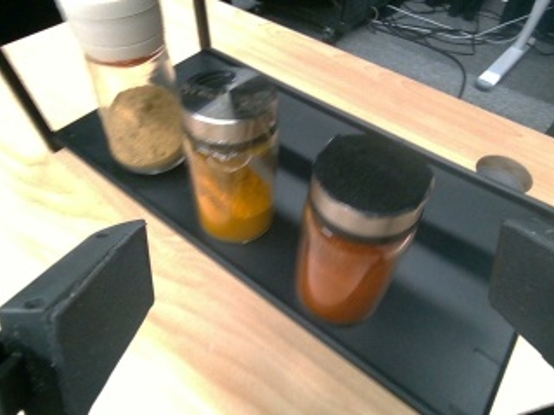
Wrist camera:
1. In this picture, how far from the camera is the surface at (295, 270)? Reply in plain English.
Around 25.7 centimetres.
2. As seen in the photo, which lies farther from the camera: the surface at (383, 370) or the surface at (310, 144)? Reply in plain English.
The surface at (310, 144), by depth.
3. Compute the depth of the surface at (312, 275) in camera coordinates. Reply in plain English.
It's roughly 20.8 centimetres from the lens.
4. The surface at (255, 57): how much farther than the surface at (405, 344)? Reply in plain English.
by 22.3 centimetres
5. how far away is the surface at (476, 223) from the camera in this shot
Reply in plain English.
Depth: 28.3 centimetres.
